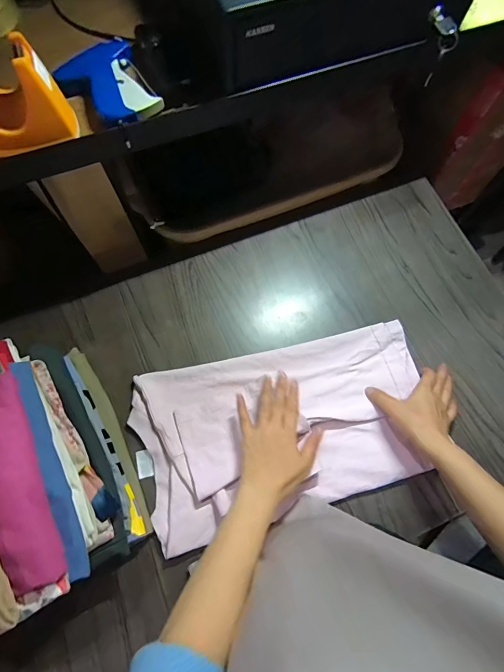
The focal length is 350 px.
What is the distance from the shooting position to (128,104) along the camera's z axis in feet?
1.322

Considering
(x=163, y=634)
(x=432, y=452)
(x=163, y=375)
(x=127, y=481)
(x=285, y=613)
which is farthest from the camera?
(x=163, y=375)

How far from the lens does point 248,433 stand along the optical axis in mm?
508

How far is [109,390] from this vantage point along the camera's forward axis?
1.924 feet

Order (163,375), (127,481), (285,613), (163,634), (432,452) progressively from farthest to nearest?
(163,375)
(127,481)
(432,452)
(163,634)
(285,613)

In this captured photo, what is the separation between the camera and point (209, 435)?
0.555 meters

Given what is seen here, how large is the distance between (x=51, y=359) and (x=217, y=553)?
35.2 cm

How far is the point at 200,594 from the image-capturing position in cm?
35.5

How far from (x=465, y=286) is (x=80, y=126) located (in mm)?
679

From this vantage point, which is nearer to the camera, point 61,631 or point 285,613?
point 285,613

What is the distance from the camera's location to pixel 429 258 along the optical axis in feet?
2.270

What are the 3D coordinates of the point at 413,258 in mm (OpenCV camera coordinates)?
(315, -151, 689)

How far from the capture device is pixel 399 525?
53.9 cm

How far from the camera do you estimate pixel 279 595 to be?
0.299m

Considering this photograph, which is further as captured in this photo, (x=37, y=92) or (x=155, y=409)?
(x=155, y=409)

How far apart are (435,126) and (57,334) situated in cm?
80.7

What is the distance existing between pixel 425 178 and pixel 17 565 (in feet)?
2.886

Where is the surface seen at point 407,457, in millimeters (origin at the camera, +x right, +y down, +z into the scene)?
(245, 190, 559)

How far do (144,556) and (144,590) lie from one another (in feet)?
0.137

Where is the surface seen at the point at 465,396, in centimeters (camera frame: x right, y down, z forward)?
(36.9, 10.5, 61.3)

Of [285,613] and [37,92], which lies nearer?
[285,613]

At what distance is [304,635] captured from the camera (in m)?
0.243

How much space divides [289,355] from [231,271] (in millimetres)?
197
